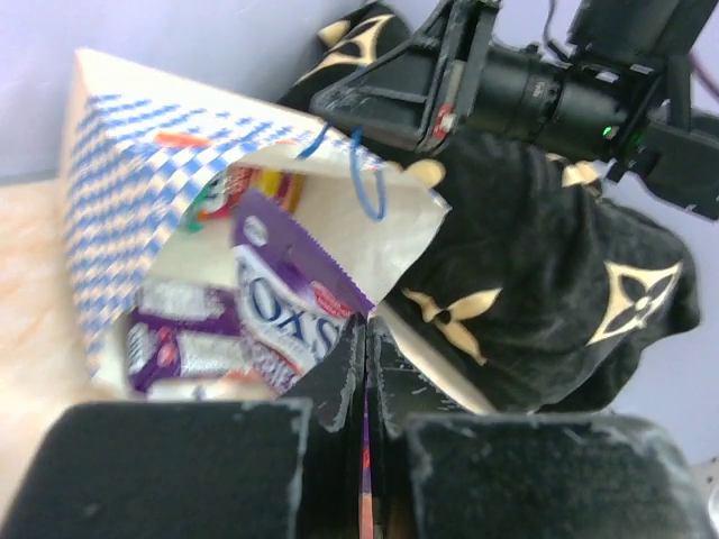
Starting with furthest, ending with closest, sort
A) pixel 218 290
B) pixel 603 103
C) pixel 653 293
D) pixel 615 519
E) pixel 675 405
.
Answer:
pixel 675 405 > pixel 653 293 > pixel 218 290 > pixel 603 103 > pixel 615 519

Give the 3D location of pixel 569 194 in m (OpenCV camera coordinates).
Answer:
(0.260, -0.096, 0.556)

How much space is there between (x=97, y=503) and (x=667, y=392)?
88.0cm

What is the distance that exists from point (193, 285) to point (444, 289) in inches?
12.01

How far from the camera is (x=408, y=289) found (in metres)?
0.604

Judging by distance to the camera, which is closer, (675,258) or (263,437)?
(263,437)

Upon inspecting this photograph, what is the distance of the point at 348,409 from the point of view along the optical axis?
76mm

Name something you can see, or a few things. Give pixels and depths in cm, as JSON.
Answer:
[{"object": "bag", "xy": [123, 213], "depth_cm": 30.9}]

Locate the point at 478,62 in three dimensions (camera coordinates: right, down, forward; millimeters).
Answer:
(70, -130, 273)

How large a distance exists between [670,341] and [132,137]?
78.0 cm

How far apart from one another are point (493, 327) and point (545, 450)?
1.824 ft

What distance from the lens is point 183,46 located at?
54.0cm

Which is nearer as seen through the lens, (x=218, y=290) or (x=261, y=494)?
(x=261, y=494)

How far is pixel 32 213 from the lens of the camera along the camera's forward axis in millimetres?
439

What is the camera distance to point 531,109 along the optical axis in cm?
29.1

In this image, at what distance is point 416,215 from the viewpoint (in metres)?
0.435

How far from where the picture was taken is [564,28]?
624 millimetres

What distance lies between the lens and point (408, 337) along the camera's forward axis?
619mm
